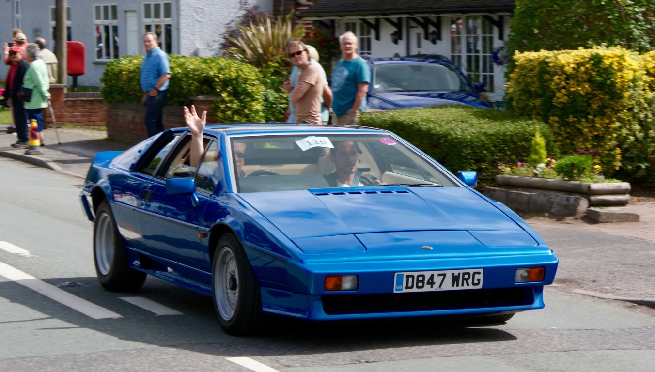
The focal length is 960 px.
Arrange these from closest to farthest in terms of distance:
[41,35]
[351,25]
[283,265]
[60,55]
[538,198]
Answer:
[283,265] → [538,198] → [60,55] → [351,25] → [41,35]

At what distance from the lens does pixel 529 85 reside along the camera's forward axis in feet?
41.4

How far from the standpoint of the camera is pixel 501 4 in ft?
68.0

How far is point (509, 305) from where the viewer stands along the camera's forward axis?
556cm

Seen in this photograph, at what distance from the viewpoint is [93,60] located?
106 ft

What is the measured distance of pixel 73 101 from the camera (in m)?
20.7

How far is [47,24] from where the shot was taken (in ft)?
114

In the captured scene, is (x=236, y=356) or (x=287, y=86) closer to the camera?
(x=236, y=356)

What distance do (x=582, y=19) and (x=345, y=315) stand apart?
32.3ft

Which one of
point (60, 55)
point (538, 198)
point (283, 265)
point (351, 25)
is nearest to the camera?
point (283, 265)

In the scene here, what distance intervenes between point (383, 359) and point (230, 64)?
36.7 ft

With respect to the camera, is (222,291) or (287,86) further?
(287,86)

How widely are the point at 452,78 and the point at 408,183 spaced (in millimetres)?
11024

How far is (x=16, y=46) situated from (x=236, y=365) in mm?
14865

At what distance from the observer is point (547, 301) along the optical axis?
23.7 feet

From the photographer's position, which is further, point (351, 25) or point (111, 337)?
point (351, 25)

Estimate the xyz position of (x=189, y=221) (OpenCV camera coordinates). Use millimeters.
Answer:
(-886, 228, 6129)

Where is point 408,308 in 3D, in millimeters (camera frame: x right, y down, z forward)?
(448, 683, 5316)

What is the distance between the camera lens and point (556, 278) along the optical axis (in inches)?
314

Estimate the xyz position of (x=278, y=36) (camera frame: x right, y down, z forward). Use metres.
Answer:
(-1.04, -3.19, 20.38)

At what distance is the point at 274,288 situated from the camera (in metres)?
5.29

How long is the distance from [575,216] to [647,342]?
4.78 metres

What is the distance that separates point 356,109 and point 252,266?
6.44 meters
